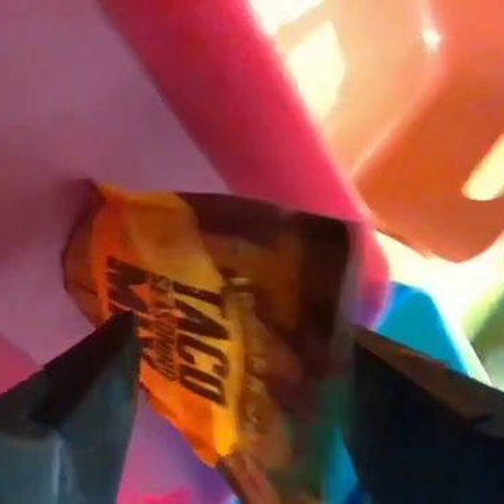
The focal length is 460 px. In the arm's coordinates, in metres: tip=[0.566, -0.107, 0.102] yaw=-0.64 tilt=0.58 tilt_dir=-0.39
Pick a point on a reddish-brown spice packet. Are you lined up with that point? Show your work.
Reddish-brown spice packet: at (213, 336)
Going straight down, the gripper lands at: (103, 259)
Offset right in the image ≈ -0.006 m (measured parallel to the ground, though from here the point appears right of the landing spot)
Offset up in the image ≈ -0.001 m
Image right, in the arm's axes = (cos(yaw), sin(yaw)) = (cos(-0.64), sin(-0.64)) = (0.802, -0.597)
Image up, in the arm's axes = (-sin(yaw), cos(yaw)) = (0.597, 0.802)
Move = offset right * image right + offset up * image up = -0.006 * (0.802, -0.597) + (-0.001) * (0.597, 0.802) = (-0.005, 0.003) m
Goal = tip + move = (0.566, -0.107) + (-0.005, 0.003) = (0.561, -0.104) m
Distance to move = sqrt((-0.005)^2 + 0.003^2) = 0.006 m
Lined up (within 0.02 m)? 0.006 < 0.02, so yes
